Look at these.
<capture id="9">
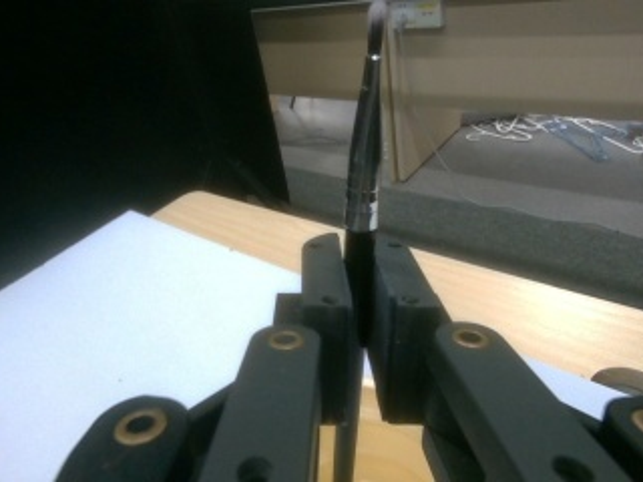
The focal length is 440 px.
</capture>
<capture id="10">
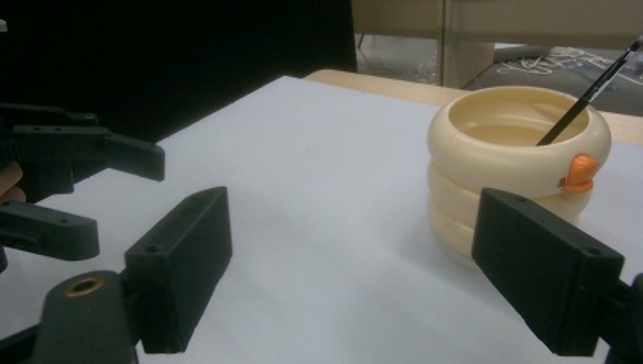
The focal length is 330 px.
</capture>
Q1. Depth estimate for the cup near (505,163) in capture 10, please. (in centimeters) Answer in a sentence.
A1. It's roughly 18.2 cm from the lens.

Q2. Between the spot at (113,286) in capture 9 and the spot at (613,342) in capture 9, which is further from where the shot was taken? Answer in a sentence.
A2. The spot at (113,286) in capture 9 lies farther out.

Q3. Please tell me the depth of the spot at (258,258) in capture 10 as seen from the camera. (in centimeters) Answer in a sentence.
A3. It's about 28.6 cm away.

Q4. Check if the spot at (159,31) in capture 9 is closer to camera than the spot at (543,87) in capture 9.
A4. yes

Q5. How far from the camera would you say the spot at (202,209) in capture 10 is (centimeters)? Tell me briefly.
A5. Maybe 7.9 cm.

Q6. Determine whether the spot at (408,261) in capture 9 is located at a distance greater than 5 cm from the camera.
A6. yes

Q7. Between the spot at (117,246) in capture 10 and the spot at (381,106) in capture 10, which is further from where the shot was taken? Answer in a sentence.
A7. I'd go with the spot at (381,106) in capture 10.

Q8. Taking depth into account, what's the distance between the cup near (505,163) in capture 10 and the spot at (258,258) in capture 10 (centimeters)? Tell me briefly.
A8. Just about 20.4 cm.

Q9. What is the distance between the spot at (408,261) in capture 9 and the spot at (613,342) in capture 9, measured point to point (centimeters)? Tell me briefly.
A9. Approximately 29.7 cm.

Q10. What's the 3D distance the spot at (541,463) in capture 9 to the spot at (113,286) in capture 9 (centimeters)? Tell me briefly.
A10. Roughly 45.1 cm in a straight line.

